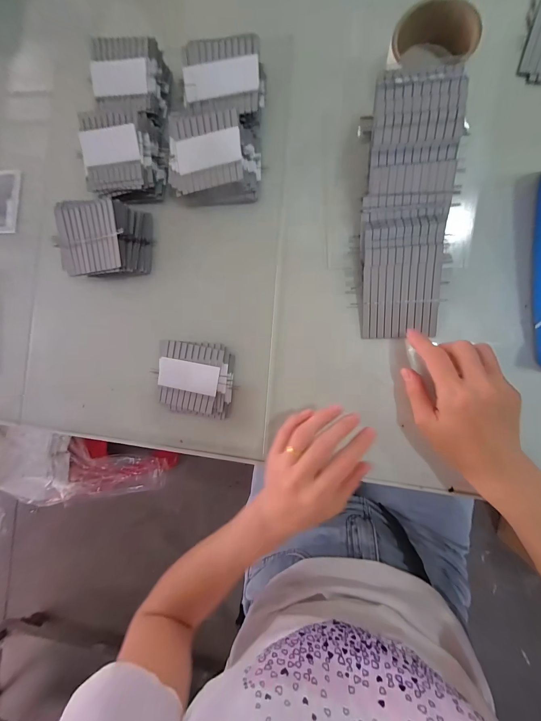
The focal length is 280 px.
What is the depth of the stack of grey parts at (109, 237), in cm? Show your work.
Edges: (56, 237), (153, 237)
Real size ≈ 12.4 cm
Apparent size = 153 - 56 = 97 px
Distance from the camera = focal length * real size / apparent size = 280 * 12.4 / 97 = 35.8 cm
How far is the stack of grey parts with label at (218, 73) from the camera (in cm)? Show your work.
Edges: (182, 73), (262, 74)
Real size ≈ 9.8 cm
Apparent size = sqrt((262 - 182)^2 + (74 - 73)^2) = 80 px
Distance from the camera = focal length * real size / apparent size = 280 * 9.8 / 80 = 34.3 cm
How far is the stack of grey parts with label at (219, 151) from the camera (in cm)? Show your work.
Edges: (214, 111), (214, 205)
Real size ≈ 11.4 cm
Apparent size = 205 - 111 = 94 px
Distance from the camera = focal length * real size / apparent size = 280 * 11.4 / 94 = 34.0 cm
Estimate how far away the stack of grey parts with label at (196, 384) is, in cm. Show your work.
Edges: (196, 342), (196, 414)
Real size ≈ 8.9 cm
Apparent size = 414 - 342 = 72 px
Distance from the camera = focal length * real size / apparent size = 280 * 8.9 / 72 = 34.6 cm
